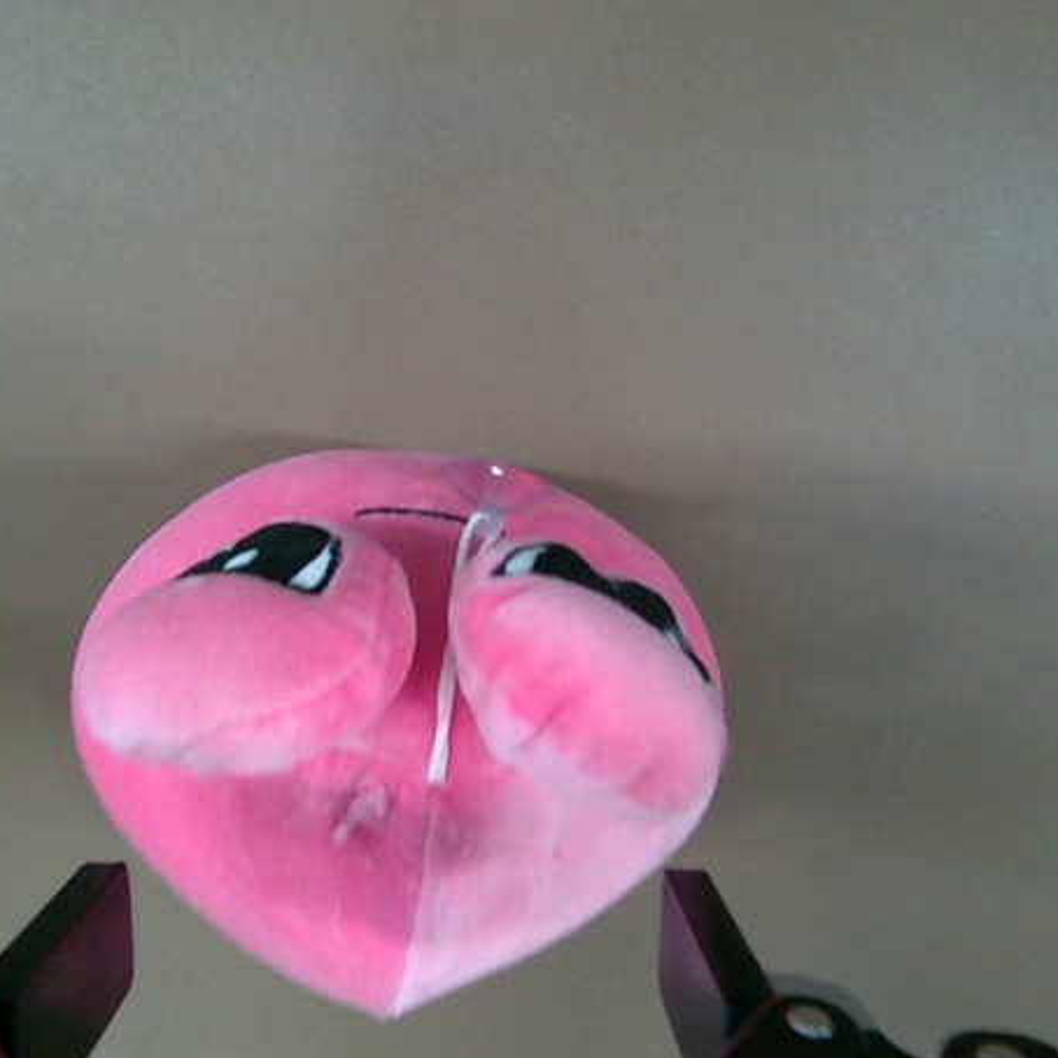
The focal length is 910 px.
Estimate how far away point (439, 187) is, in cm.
28.3
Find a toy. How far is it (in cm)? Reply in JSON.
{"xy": [483, 779], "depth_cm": 18.9}
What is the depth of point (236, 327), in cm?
29.6
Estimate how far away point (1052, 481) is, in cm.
30.8
